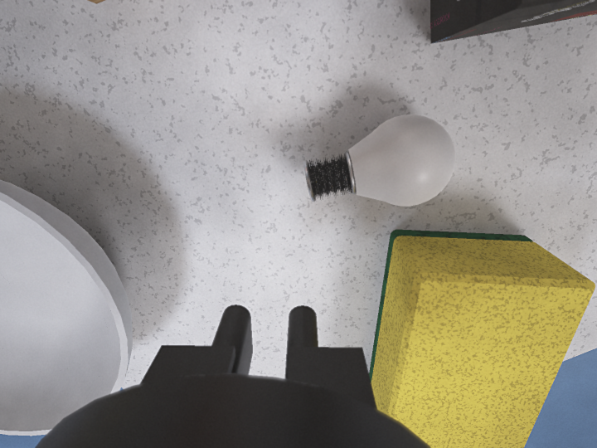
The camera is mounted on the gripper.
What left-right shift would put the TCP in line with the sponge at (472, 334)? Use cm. Looks like 7 cm right.
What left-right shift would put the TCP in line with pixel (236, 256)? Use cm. Looks like 2 cm left.
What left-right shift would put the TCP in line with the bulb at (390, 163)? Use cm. Looks like 4 cm right.
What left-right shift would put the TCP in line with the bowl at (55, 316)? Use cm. Looks like 12 cm left.
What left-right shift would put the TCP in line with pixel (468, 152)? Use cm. Looks like 8 cm right.
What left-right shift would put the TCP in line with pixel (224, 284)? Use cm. Looks like 3 cm left.
